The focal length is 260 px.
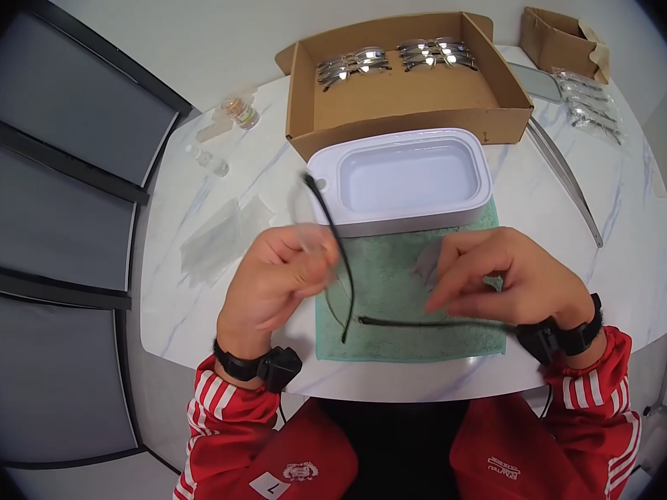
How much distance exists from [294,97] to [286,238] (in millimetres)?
303

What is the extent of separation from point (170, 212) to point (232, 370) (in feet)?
1.359

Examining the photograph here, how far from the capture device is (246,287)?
20.6 cm

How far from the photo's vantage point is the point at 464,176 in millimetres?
269

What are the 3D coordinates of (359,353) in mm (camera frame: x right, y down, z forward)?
(33, 132, 306)

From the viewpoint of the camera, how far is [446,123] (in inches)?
10.16

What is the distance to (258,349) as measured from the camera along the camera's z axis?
0.836 ft

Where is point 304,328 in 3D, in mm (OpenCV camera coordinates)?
(-39, 109, 342)

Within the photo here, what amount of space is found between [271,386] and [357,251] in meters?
0.205

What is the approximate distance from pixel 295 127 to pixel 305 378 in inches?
15.07

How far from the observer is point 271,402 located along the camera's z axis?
285 mm

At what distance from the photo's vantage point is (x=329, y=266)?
0.629 ft

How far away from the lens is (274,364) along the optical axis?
25.5 centimetres

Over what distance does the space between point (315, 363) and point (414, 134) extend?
0.317 meters

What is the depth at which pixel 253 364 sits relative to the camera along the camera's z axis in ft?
0.861

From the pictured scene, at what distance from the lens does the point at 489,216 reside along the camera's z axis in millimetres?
281

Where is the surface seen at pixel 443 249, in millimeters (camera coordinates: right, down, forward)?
(93, -1, 204)
